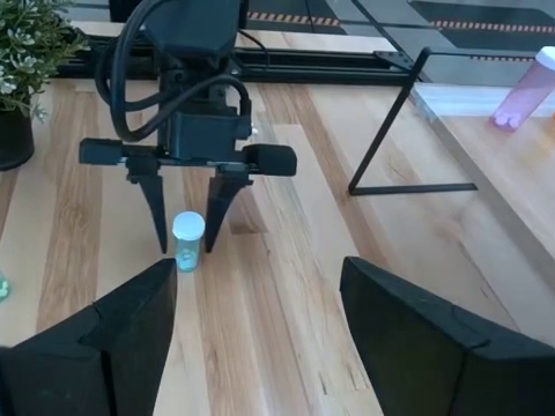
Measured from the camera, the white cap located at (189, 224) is 31.2cm away.
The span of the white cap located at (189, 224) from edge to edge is 2.6cm.
